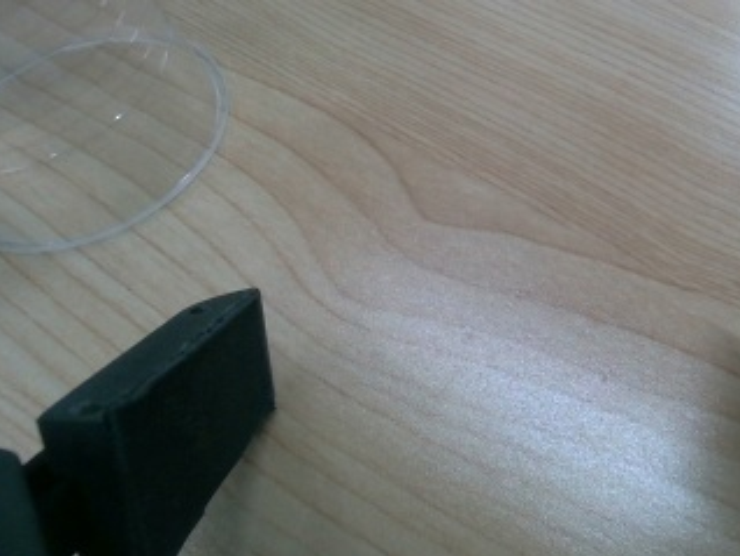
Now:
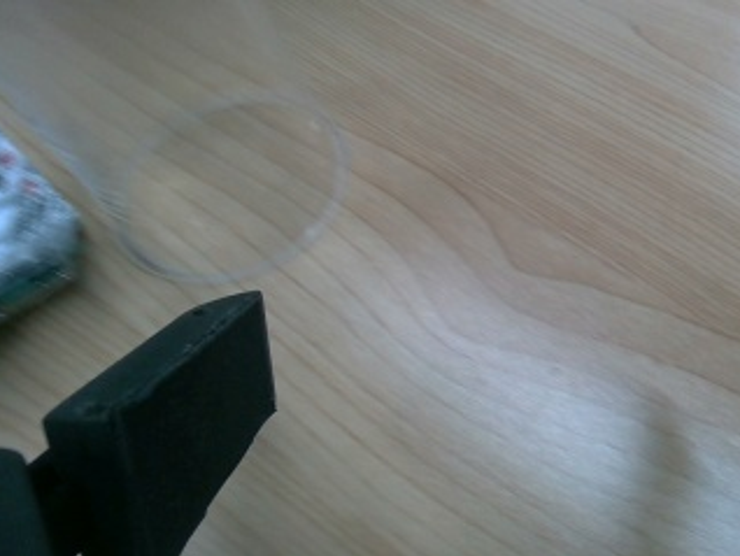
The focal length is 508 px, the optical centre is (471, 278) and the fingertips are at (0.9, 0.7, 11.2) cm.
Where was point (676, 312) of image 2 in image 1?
[618, 262]
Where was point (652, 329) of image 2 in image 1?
[590, 282]
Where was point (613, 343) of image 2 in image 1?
[541, 301]
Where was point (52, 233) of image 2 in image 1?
out of view
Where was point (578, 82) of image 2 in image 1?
[506, 7]
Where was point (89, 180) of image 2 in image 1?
out of view
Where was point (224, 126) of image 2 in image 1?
[81, 70]
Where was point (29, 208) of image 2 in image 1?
out of view
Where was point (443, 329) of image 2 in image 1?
[332, 294]
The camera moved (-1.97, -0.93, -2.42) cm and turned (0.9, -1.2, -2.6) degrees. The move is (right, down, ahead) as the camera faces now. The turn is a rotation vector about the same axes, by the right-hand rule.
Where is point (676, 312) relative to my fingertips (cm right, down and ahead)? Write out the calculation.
In image 1: (618, 262)
Lens distortion: small
Without the rotation = (618, 262) rotated by (-0.9, 1.2, 2.6) degrees = (630, 277)
Shift in x = 630 − 676 = -46 px
Pixels from centre = 630 − 471 = 159 px
Depth = (focal length × move right − pixels from centre × move ahead) ÷ shift = (508 × (-1.97) − 159 × (-2.42)) ÷ (-46) = (-1000.76 − (-384.78)) ÷ (-46) = -615.98 ÷ (-46) = 13.4 cm
Right of the camera = (x − centre x) × depth ÷ focal length = (676 − 471) × 13.4 ÷ 508 = 5.4 cm
Down from the camera = (y − centre y) × depth ÷ focal length = (312 − 278) × 13.4 ÷ 508 = 0.9 cm
From the fingertips = (right, down, depth) − fingertips = (5.4, 0.9, 13.4) − (0.9, 0.7, 11.2) = (4.5, 0.2, 2.2) cm
Between the fingers? no
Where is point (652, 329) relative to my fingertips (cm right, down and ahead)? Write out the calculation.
In image 1: (590, 282)
Lens distortion: small
Without the rotation = (590, 282) rotated by (-0.9, 1.2, 2.6) degrees = (601, 296)
Shift in x = 601 − 652 = -51 px
Pixels from centre = 601 − 471 = 130 px
Depth = (focal length × move right − pixels from centre × move ahead) ÷ shift = (508 × (-1.97) − 130 × (-2.42)) ÷ (-51) = (-1000.76 − (-314.6)) ÷ (-51) = -686.16 ÷ (-51) = 13.5 cm
Right of the camera = (x − centre x) × depth ÷ focal length = (652 − 471) × 13.5 ÷ 508 = 4.8 cm
Down from the camera = (y − centre y) × depth ÷ focal length = (329 − 278) × 13.5 ÷ 508 = 1.4 cm
From the fingertips = (right, down, depth) − fingertips = (4.8, 1.4, 13.5) − (0.9, 0.7, 11.2) = (3.9, 0.7, 2.3) cm
Between the fingers? no
